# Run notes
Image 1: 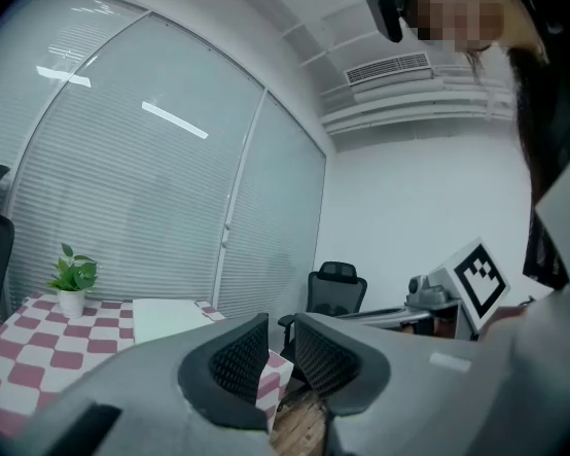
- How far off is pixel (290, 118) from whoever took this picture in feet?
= 4
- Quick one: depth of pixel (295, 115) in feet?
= 5
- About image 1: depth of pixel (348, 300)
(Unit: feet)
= 4
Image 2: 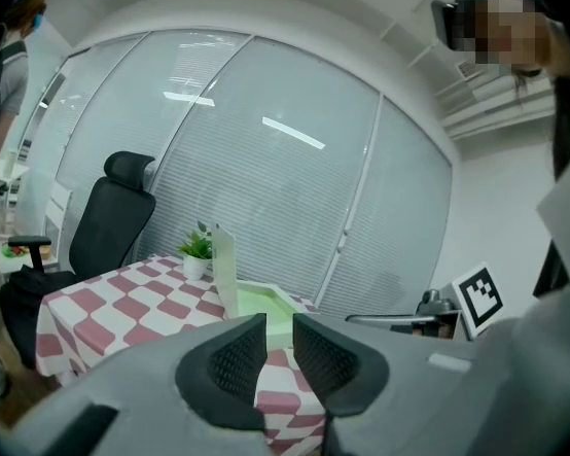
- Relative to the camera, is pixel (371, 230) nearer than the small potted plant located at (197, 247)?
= No.
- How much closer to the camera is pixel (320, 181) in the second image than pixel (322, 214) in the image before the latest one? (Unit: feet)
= 3
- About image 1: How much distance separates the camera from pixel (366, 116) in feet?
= 5
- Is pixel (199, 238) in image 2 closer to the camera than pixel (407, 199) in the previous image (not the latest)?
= Yes.
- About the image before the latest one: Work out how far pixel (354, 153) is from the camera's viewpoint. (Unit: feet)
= 6
